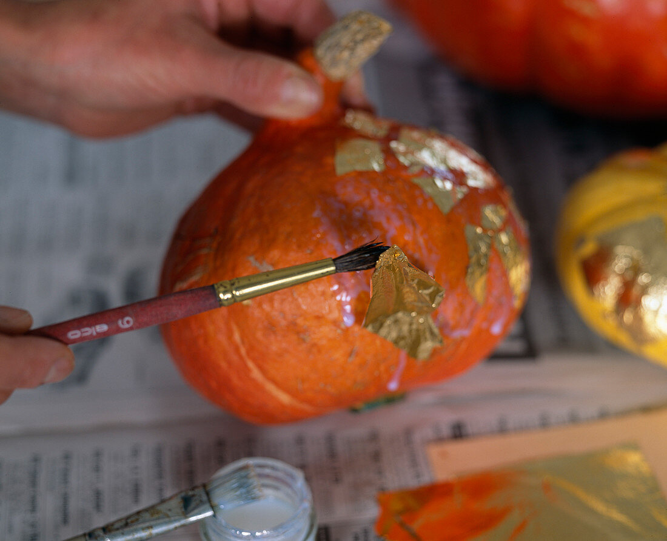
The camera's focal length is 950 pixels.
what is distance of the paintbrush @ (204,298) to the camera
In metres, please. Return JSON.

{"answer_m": 0.362}

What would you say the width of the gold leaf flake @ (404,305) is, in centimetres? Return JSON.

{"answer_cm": 3.2}

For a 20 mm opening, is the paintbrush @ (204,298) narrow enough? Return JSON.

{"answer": true}

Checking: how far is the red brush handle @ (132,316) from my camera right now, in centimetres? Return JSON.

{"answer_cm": 36.4}

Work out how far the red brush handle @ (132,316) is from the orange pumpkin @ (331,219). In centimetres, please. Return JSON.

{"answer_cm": 9.1}

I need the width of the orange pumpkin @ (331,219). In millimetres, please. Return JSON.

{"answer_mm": 161}

